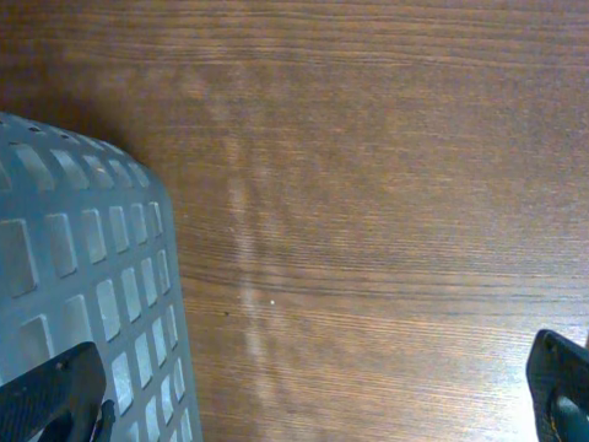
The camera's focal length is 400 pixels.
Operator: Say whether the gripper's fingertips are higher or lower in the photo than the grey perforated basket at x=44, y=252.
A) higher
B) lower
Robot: B) lower
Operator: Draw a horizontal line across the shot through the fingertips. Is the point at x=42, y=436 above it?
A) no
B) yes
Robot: A) no
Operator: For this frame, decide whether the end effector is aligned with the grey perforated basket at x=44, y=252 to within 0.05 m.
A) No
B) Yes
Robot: A) No
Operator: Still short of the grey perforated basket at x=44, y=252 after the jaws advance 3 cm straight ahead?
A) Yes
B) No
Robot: A) Yes
